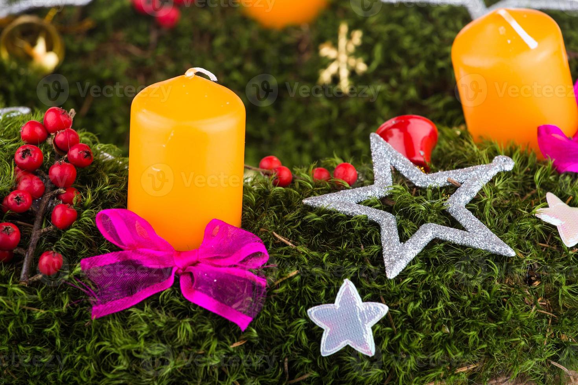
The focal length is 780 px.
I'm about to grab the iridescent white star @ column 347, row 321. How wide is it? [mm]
My estimate is 23 millimeters.
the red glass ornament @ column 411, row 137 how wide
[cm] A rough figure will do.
Around 2 centimeters across.
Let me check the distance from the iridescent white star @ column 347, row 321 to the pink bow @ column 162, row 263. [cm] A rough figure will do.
I'd say 6 centimeters.
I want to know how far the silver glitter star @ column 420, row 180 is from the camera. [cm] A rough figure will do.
Somewhere near 29 centimeters.
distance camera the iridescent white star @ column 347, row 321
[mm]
Approximately 252 millimeters.
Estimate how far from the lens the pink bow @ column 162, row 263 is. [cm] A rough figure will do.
25 centimeters from the camera.
